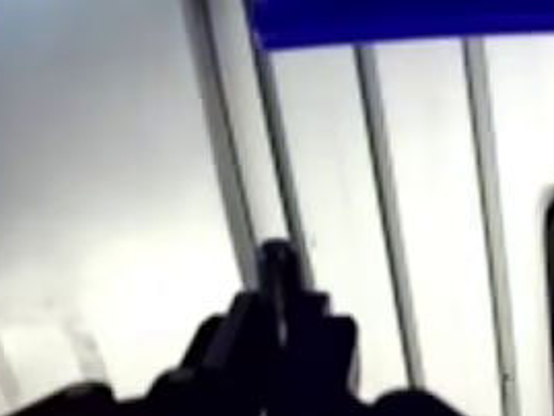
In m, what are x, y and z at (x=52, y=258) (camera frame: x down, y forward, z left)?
(0.028, 0.447, 0.131)

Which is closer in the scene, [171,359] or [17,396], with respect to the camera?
[171,359]

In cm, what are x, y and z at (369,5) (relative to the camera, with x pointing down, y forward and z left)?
(-8.1, 30.6, -3.5)

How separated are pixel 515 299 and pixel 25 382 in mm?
316

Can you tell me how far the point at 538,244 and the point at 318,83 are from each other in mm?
130

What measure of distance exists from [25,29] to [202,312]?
0.179 meters

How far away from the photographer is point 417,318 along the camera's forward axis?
0.399 metres

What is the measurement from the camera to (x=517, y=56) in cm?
33.4

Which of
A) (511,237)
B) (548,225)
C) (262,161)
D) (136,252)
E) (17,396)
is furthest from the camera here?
(17,396)

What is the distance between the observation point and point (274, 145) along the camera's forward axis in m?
0.391

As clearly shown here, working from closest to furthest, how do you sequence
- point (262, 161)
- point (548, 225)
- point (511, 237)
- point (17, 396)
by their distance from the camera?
1. point (548, 225)
2. point (511, 237)
3. point (262, 161)
4. point (17, 396)

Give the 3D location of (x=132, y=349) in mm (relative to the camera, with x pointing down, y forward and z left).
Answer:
(81, 454, 86)

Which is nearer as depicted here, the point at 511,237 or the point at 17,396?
the point at 511,237

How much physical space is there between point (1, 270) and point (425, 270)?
10.12 inches

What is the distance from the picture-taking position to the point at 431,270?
0.385 m

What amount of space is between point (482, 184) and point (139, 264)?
0.188 meters

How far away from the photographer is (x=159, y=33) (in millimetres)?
372

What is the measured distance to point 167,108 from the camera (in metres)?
0.384

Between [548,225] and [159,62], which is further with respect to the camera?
[159,62]

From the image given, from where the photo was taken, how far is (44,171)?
426 mm

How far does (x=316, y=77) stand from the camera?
1.207 ft

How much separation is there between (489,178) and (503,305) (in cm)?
6.9

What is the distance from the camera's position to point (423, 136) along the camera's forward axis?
0.362 m
